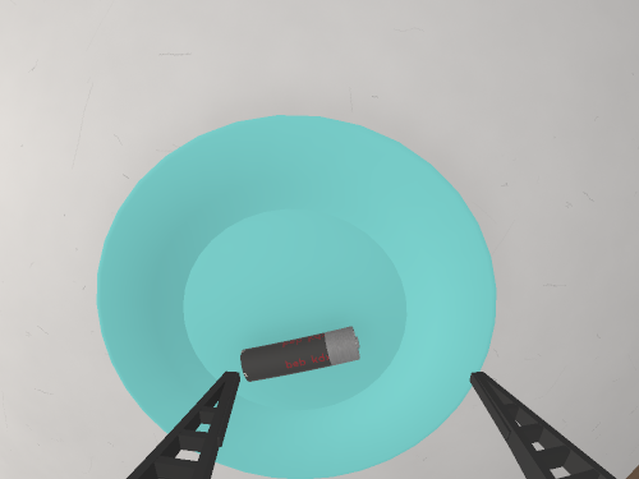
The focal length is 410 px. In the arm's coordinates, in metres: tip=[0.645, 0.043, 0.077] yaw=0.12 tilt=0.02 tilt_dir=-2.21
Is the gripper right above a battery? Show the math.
Battery: pixel (300, 354)
Going straight down, the gripper lands at: (344, 293)
Gap right in the picture ~ -0.025 m
Gap up in the picture ~ -0.031 m
Picture right, in the arm's axes = (cos(yaw), sin(yaw)) = (cos(0.12), sin(0.12)) = (0.993, 0.120)
Picture up, in the arm's axes = (-sin(yaw), cos(yaw)) = (-0.120, 0.993)
Move = gap right * picture right + gap up * picture up = -0.025 * (0.993, 0.120) + (-0.031) * (-0.120, 0.993) = (-0.021, -0.034) m
Target = tip + move = (0.645, 0.043) + (-0.021, -0.034) = (0.624, 0.009) m
Distance to move = sqrt((-0.021)**2 + (-0.034)**2) = 0.040 m
Lined up (within 0.02 m)? 0.040 >= 0.02, so no
